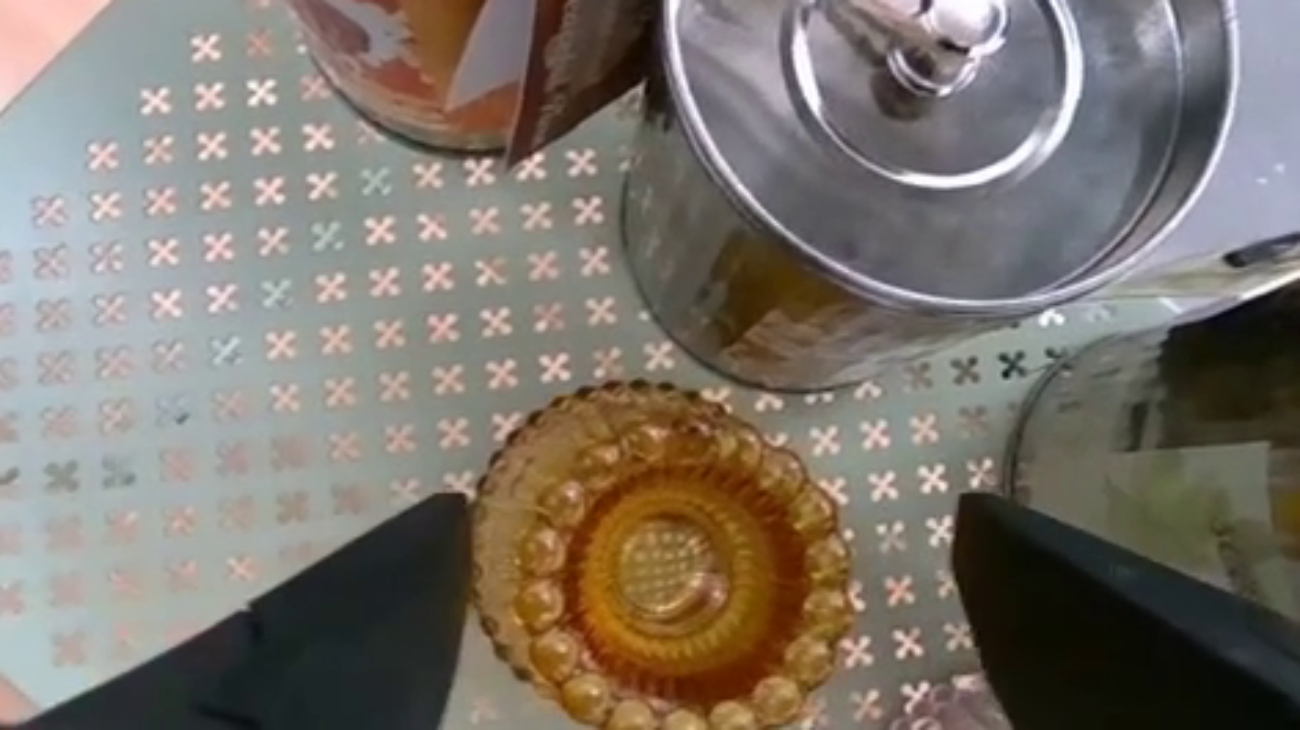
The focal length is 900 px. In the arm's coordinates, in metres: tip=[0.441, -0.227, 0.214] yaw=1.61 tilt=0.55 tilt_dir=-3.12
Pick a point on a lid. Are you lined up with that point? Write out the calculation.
Lid: at (973, 166)
Where the gripper would land: (698, 532)
Offset right in the picture ≈ 0.031 m
Offset up in the picture ≈ 0.046 m
Picture right, in the arm's axes = (cos(yaw), sin(yaw)) = (cos(1.61), sin(1.61)) = (-0.039, 0.999)
Picture up, in the arm's axes = (-sin(yaw), cos(yaw)) = (-0.999, -0.039)
Move = offset right × picture right + offset up × picture up = 0.031 × (-0.039, 0.999) + 0.046 × (-0.999, -0.039) = (-0.047, 0.029) m
New position = tip + move = (0.441, -0.227) + (-0.047, 0.029) = (0.394, -0.198) m
Distance to move = √((-0.047)² + 0.029²) = 0.055 m
Lined up (within 0.02 m)? 0.055 ≥ 0.02, so no
